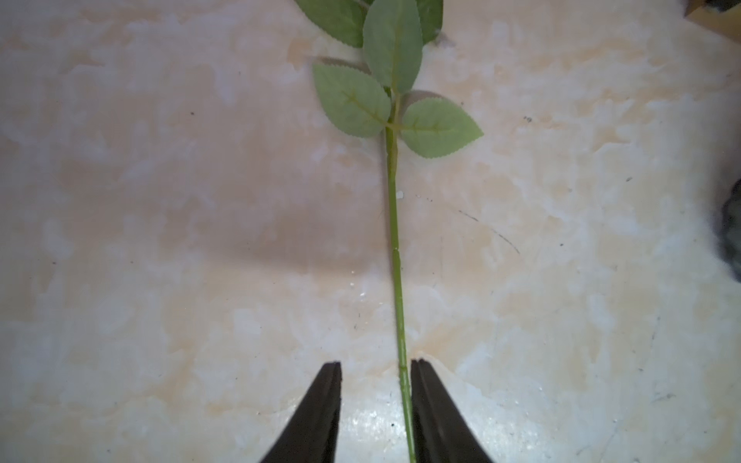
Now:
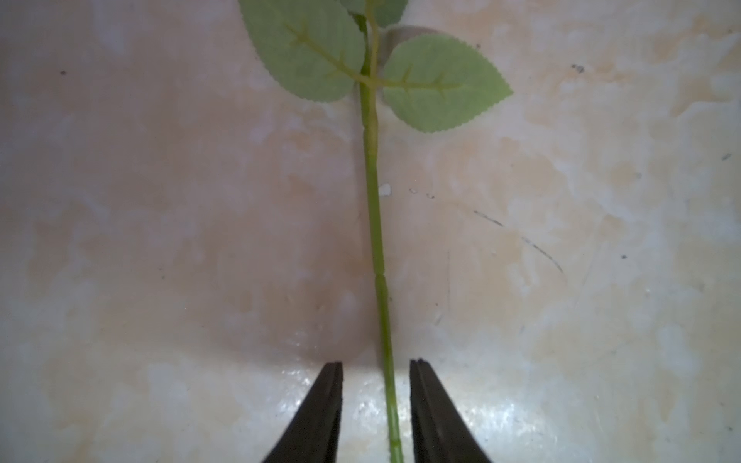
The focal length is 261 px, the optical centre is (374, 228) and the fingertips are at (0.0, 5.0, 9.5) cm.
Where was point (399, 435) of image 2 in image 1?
[406, 362]
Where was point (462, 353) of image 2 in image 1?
[450, 308]
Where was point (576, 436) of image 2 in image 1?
[530, 370]
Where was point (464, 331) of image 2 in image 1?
[452, 293]
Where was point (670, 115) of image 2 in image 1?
[590, 150]
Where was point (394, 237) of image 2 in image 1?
[405, 226]
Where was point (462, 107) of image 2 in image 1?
[451, 142]
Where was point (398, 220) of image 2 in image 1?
[408, 215]
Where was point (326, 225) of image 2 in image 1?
[359, 217]
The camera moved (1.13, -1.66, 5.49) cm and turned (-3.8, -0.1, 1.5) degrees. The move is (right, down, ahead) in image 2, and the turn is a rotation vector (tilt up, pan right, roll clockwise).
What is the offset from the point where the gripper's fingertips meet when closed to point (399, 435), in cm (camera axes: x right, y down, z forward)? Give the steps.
Same point in image 1: (406, 362)
Lens distortion: small
With the camera's turn undone = (406, 362) rotated by (3.8, 0.1, -1.5) degrees = (409, 340)
Shift in y = 340 - 435 = -95 px
Pixels from centre = 340 - 228 = 112 px
Depth = (focal length * move down - pixels from centre * move ahead) / shift = (261 * (-1.66) - 112 * 5.49) / (-95) = (-433.26 - 614.88) / (-95) = -1048.14 / (-95) = 11.0 cm
Right of the camera ~ 1.1 cm
Down from the camera ~ 8.2 cm
Offset = (right, down, depth) - fingertips = (1.1, 8.2, 11.0) - (0.0, 5.0, 9.5) = (1.1, 3.2, 1.5) cm
Between the fingers? no
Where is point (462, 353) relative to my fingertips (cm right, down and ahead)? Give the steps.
Same point in image 1: (450, 308)
Lens distortion: small
With the camera's turn undone = (450, 308) rotated by (3.8, 0.1, -1.5) degrees = (451, 287)
Shift in y = 287 - 353 = -66 px
Pixels from centre = 287 - 228 = 59 px
Depth = (focal length * move down - pixels from centre * move ahead) / shift = (261 * (-1.66) - 59 * 5.49) / (-66) = (-433.26 - 323.91) / (-66) = -757.17 / (-66) = 11.5 cm
Right of the camera ~ 3.9 cm
Down from the camera ~ 5.2 cm
Offset = (right, down, depth) - fingertips = (3.9, 5.2, 11.5) - (0.0, 5.0, 9.5) = (3.9, 0.2, 2.0) cm
Between the fingers? no
